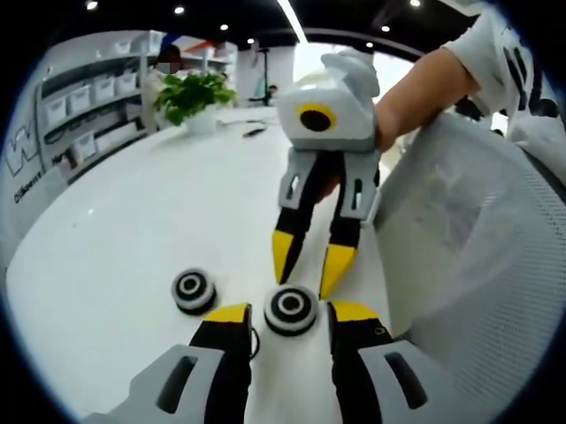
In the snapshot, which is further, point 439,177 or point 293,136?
point 439,177

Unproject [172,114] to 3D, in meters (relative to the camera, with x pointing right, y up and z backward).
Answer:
(-0.467, 0.418, -0.579)

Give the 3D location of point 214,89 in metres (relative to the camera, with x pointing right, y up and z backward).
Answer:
(-0.293, 0.511, -0.588)

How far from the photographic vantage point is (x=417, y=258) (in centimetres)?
18.7

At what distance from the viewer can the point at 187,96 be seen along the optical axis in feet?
1.81

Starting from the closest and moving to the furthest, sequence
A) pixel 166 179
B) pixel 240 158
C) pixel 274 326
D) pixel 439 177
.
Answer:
pixel 274 326 < pixel 439 177 < pixel 166 179 < pixel 240 158

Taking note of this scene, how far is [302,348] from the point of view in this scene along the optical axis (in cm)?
12.1

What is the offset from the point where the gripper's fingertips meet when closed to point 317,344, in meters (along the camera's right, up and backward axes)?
(0.021, -0.044, -0.007)

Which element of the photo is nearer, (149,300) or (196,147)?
(149,300)

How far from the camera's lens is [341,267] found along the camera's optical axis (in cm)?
13.5

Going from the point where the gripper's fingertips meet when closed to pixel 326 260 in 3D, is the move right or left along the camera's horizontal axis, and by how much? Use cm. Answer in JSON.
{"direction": "right", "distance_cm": 2.7}

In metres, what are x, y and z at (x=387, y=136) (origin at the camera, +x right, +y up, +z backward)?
(0.111, 0.089, -0.173)

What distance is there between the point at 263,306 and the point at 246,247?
0.07 metres

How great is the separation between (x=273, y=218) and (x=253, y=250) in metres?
0.06

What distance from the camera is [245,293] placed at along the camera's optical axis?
0.527 feet

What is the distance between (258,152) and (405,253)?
0.40 m

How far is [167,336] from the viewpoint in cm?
11.4

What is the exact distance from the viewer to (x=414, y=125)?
0.629ft

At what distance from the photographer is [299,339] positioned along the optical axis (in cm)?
12.7

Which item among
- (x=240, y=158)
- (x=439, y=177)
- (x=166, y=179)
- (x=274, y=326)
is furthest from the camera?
(x=240, y=158)

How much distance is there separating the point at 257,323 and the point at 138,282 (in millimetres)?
145

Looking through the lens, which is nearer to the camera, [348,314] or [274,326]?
[348,314]

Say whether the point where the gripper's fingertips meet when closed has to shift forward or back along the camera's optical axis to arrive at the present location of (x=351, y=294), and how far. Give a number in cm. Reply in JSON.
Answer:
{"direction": "forward", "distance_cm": 4.5}

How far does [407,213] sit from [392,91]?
17.3 centimetres

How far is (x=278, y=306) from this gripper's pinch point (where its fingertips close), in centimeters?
2.4

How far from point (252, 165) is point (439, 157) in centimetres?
34.8

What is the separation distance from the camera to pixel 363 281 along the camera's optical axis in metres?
0.17
